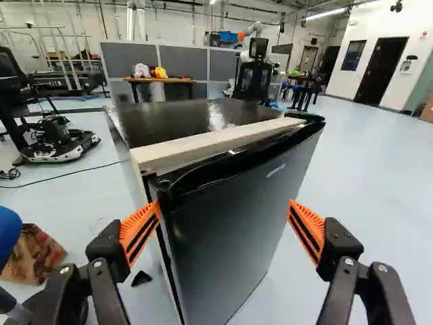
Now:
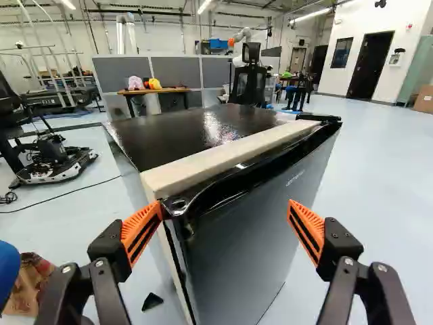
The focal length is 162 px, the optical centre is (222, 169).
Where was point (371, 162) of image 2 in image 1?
[369, 167]
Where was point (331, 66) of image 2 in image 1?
[342, 68]
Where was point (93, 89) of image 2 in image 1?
[100, 74]
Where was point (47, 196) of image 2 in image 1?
[48, 175]
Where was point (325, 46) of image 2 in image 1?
[337, 47]
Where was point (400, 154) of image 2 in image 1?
[399, 162]
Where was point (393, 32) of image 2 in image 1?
[407, 38]
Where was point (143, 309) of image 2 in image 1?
[133, 285]
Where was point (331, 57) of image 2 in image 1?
[342, 59]
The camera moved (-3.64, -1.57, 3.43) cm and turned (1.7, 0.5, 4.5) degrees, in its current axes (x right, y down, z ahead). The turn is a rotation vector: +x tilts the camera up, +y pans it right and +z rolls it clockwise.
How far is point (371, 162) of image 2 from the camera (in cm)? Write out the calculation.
Same point in image 1: (369, 167)
Lens distortion: small
Corrected for the turn = (369, 167) rotated by (-1.7, -0.5, -4.5) degrees = (366, 160)
Shift in x = 366 - 371 = -5 px, too small to triangulate
Depth: about 183.4 cm
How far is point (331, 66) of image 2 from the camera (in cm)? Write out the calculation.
Same point in image 1: (342, 68)
Lens distortion: small
Corrected for the turn = (342, 68) rotated by (-1.7, -0.5, -4.5) degrees = (330, 66)
Shift in x = 330 - 331 = -1 px, too small to triangulate
Depth: about 610.4 cm
